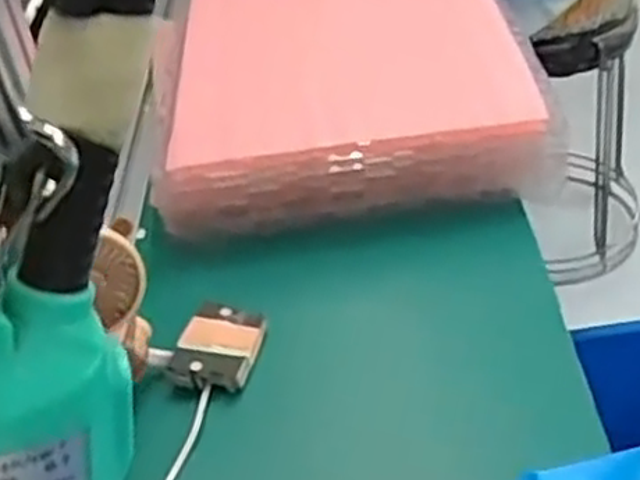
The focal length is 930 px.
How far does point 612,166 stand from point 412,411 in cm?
116.3

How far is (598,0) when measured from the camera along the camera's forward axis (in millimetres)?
1395

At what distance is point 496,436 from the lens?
2.184ft

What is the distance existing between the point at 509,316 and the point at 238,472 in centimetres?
22.1

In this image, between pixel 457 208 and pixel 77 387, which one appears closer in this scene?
pixel 77 387

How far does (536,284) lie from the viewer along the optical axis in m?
0.668

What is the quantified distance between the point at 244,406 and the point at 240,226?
0.131 meters

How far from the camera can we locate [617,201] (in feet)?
5.714

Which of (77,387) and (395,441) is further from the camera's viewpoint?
(395,441)

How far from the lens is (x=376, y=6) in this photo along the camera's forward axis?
0.849 meters

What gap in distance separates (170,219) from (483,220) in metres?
0.230

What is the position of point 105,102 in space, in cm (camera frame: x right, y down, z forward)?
(-3.4, -2.2, 14.5)

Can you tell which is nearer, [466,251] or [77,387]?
[77,387]

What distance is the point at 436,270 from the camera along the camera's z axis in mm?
667

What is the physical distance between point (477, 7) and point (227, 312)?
1.126 feet

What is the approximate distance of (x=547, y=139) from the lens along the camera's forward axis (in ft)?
2.190

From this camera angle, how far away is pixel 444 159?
0.668m

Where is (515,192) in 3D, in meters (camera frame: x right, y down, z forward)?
(0.146, -0.035, 0.691)

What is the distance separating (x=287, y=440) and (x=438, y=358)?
12.3 centimetres

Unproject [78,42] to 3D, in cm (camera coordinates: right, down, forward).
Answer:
(-3.6, -3.0, 14.0)

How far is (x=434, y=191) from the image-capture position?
0.682 meters
